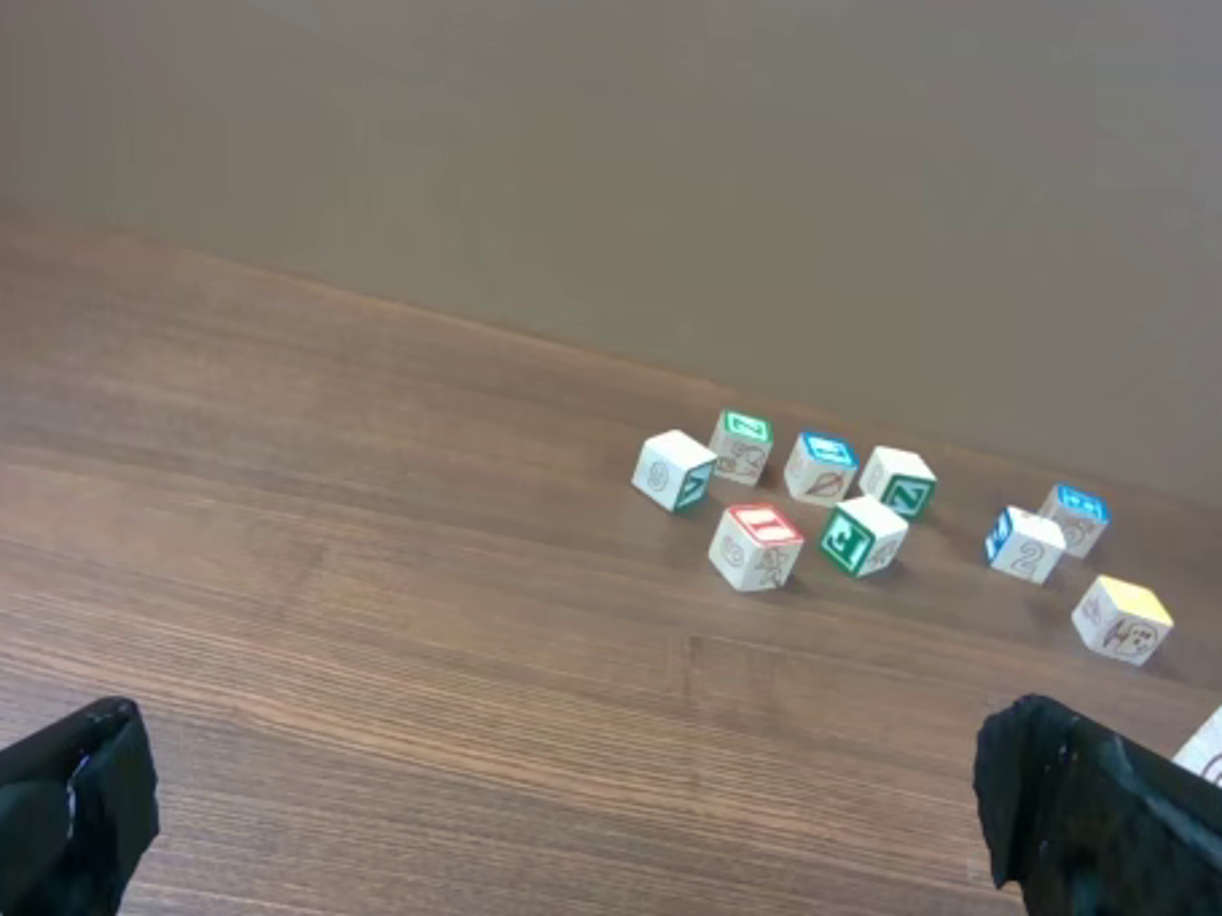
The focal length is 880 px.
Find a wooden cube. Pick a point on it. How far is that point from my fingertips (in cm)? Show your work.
Where the fingertips would meet: at (576, 743), depth: about 9.5 cm
Wooden cube: at (1121, 616), depth: about 44.4 cm
Forward = object depth - fingertip depth = 44.4 - 9.5 = 34.9 cm
Right of the fingertips: about 27.6 cm
Down from the fingertips: about 5.9 cm
Total distance = sqrt(forward^2 + right^2 + down^2) = sqrt(34.9^2 + 27.6^2 + 5.9^2) = 44.9 cm
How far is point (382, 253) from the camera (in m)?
0.60
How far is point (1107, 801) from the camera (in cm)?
7.6
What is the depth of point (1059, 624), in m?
0.47
